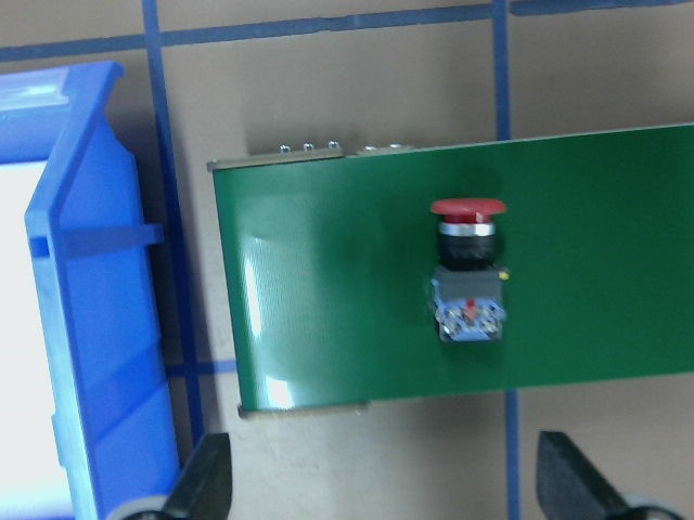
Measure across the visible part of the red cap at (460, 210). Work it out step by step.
Physical span ≈ 4.3 cm
Edges: (432, 210), (505, 210)
Apparent span = 505 − 432 = 73 px
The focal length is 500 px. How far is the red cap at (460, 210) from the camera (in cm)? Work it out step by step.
Depth = focal length × physical span / apparent span = 500 × 4.3 / 73 = 29.5 cm
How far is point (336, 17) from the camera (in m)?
0.347
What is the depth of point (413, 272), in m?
0.300
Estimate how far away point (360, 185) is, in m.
0.293
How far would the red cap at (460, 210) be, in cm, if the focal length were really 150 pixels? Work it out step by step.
Depth = focal length × physical span / apparent span = 150 × 4.3 / 73 = 8.8 cm
